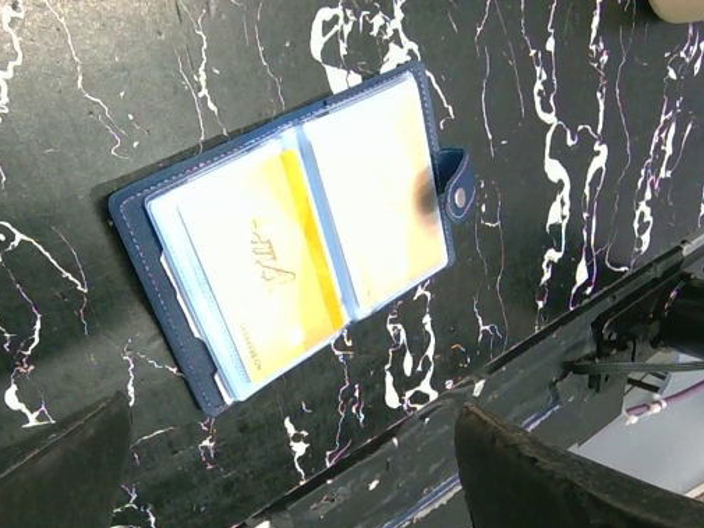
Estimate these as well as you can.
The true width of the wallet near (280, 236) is 9.7 cm.
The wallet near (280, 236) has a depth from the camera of 22.4 cm.
